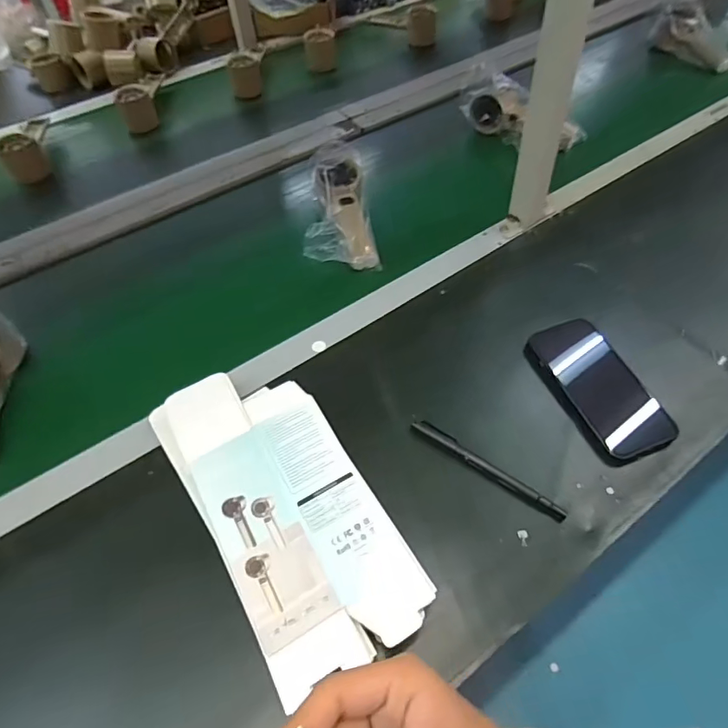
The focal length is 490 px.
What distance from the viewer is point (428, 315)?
538 millimetres

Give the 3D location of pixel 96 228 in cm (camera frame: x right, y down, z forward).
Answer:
(-38.1, -19.3, 70.2)

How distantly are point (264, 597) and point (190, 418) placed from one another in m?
0.165

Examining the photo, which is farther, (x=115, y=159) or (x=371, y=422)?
(x=115, y=159)

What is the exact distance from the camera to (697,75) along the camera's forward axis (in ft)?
2.849

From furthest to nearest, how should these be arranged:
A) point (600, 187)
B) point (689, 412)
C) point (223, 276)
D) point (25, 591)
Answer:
point (223, 276) > point (600, 187) > point (689, 412) > point (25, 591)

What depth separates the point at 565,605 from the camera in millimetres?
1057

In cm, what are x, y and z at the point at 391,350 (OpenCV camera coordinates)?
(2.8, -1.4, 50.7)

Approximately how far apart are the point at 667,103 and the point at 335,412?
890mm

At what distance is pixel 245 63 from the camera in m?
0.889

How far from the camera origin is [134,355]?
701 mm

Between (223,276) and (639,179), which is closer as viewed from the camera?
(639,179)

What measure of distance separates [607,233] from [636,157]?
198 mm

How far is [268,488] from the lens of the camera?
15.36 inches

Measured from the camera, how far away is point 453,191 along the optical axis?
31.85 inches

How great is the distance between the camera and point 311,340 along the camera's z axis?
1.727ft

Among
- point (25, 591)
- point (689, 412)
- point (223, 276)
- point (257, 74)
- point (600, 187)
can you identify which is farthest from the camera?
point (257, 74)

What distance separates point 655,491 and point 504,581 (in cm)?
15.4

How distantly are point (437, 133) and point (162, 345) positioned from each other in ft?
1.791

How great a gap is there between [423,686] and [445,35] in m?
1.352

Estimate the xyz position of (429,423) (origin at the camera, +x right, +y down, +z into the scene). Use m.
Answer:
(0.062, 0.056, 0.465)

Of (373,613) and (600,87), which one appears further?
(600,87)

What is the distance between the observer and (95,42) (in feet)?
3.093
